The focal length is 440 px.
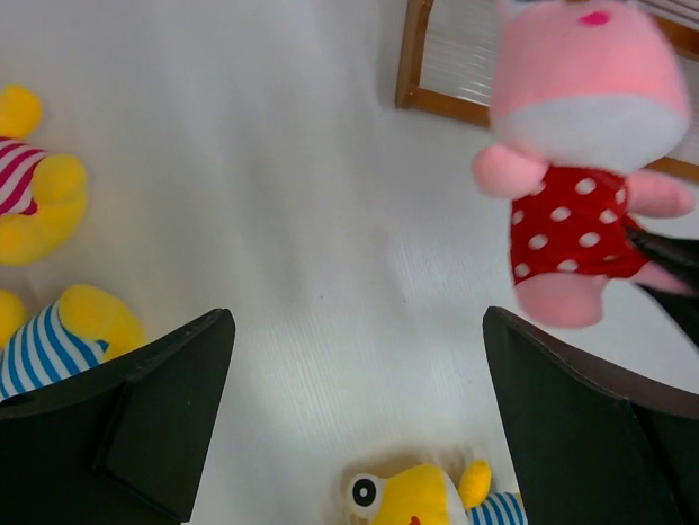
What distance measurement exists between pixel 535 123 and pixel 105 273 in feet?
1.18

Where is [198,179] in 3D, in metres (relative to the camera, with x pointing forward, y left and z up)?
(0.408, 0.140, 0.077)

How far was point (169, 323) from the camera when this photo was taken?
1.305 feet

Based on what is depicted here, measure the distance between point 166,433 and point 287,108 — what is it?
0.38 metres

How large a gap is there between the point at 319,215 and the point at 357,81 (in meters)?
0.14

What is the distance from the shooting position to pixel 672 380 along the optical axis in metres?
0.54

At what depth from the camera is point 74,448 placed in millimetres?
69

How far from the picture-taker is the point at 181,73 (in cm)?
40.7

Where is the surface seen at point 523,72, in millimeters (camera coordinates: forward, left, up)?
(224, -90, 98)

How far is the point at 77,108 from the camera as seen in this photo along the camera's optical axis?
38.5 cm

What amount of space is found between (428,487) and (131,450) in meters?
0.37

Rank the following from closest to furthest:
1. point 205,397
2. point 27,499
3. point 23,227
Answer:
point 27,499
point 205,397
point 23,227

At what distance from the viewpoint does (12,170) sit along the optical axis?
31.2cm

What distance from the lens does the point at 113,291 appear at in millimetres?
387

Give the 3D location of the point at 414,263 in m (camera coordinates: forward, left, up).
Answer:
(0.458, -0.068, -0.001)

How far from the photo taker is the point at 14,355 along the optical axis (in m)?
0.31

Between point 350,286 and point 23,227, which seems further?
point 350,286

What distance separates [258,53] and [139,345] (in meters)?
0.29

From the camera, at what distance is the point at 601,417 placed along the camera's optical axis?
7.5cm

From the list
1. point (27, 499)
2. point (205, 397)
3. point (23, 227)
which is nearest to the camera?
point (27, 499)

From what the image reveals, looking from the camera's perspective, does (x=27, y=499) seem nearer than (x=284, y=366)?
Yes

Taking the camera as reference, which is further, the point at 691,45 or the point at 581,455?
the point at 691,45

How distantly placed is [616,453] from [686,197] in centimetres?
24.6
